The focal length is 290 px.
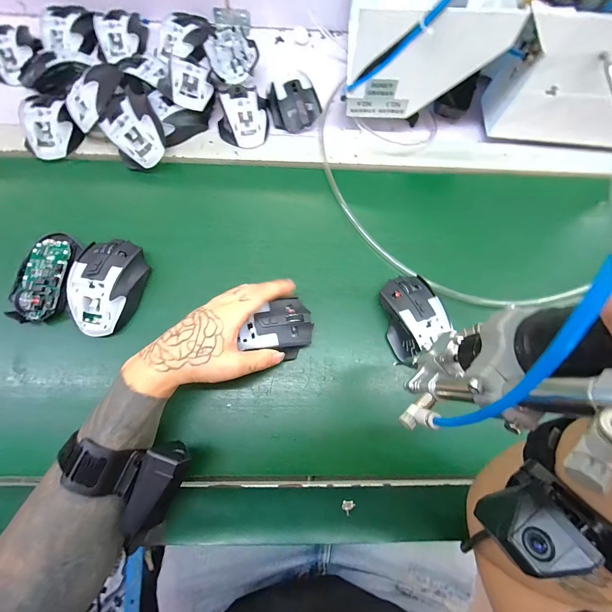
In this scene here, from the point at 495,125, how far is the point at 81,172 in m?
0.608

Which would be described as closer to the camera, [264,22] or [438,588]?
[438,588]

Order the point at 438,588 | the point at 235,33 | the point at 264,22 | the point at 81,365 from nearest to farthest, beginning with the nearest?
the point at 81,365 → the point at 438,588 → the point at 235,33 → the point at 264,22

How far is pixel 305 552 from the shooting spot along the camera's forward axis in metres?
0.387

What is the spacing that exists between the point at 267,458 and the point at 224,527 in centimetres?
7.2

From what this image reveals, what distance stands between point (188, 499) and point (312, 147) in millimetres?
469

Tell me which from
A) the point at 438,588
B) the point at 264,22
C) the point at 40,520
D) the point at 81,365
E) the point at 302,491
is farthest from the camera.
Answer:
the point at 264,22

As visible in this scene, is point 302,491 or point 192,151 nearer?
point 302,491

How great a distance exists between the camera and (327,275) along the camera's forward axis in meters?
0.379

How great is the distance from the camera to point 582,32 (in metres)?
0.301

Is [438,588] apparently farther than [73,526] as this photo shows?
Yes

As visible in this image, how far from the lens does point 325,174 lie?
1.355ft

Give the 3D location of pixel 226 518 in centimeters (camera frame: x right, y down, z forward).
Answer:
(-7.8, 21.0, 28.8)

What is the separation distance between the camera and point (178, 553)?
41.4cm

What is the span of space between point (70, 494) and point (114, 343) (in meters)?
0.161

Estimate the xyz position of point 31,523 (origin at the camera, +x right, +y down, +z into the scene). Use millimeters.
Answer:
(-205, 163, 217)

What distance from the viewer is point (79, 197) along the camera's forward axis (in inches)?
17.24

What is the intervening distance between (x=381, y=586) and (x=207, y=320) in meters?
0.408

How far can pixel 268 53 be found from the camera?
498 millimetres

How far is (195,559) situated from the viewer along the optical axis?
0.396 metres

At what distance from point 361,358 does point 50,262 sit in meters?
0.399

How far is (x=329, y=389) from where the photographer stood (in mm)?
335

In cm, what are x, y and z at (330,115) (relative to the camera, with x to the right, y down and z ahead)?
(3.7, -29.0, 44.2)
